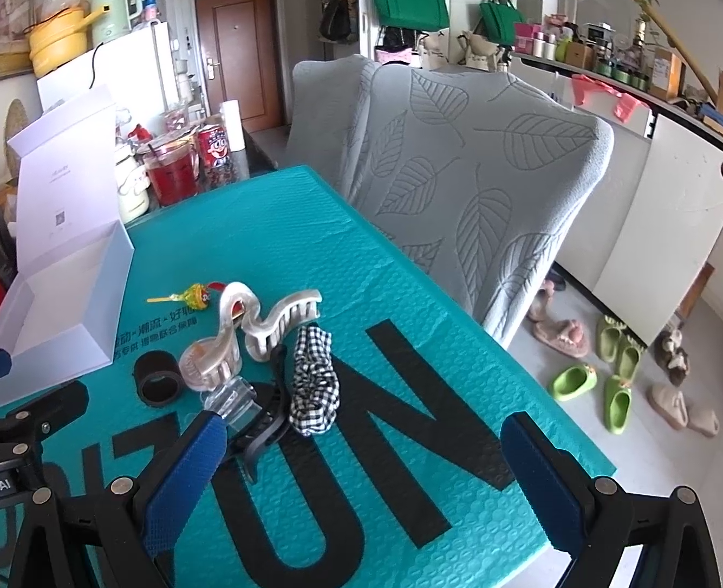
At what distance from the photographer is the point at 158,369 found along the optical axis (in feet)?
0.696

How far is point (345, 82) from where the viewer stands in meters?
0.750

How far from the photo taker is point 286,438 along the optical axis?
8.55 inches

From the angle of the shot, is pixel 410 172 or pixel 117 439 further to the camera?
pixel 410 172

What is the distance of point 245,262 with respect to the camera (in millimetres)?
367

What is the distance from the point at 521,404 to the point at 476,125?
399mm

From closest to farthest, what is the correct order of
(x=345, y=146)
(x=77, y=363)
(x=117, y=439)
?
(x=117, y=439) < (x=77, y=363) < (x=345, y=146)

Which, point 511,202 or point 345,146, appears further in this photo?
point 345,146

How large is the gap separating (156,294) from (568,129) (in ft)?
1.708

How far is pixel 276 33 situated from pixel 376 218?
3780mm

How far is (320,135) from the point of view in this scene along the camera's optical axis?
84.9 centimetres

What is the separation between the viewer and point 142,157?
45.0 centimetres

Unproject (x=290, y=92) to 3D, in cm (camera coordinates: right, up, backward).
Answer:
(-80.3, 228.8, -323.3)

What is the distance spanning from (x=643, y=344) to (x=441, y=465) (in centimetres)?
150.9

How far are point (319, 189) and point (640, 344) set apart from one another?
149.6 centimetres

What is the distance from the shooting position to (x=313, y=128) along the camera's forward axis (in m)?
0.878

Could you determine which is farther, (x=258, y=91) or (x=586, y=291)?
(x=258, y=91)

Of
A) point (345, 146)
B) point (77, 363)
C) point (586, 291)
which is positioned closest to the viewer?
point (77, 363)

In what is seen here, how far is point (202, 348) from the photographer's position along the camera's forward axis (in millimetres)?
260

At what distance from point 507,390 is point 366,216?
0.444m

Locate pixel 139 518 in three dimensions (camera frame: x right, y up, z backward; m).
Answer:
(-0.050, -0.049, -0.049)

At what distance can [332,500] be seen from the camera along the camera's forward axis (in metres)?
0.181

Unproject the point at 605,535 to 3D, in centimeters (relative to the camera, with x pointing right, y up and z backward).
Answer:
(5.1, -4.9, -4.1)
